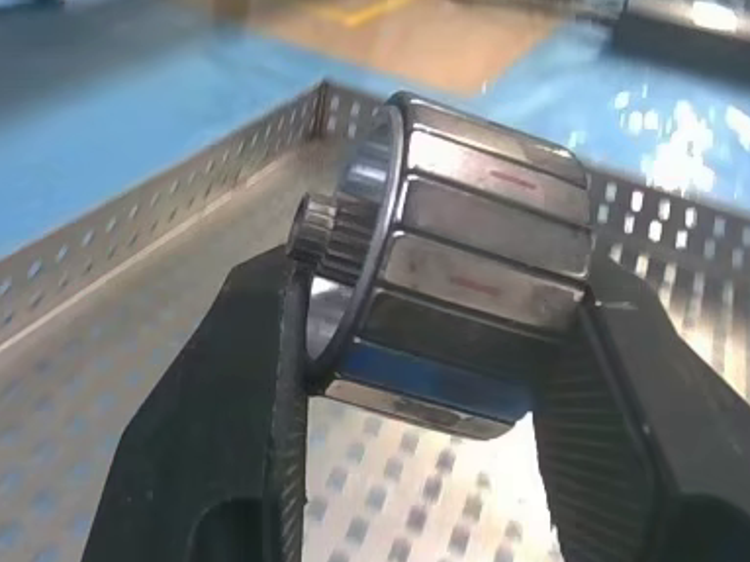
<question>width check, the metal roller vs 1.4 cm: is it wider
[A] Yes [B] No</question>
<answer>[A]</answer>
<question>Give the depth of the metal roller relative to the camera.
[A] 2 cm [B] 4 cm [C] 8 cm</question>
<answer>[C]</answer>
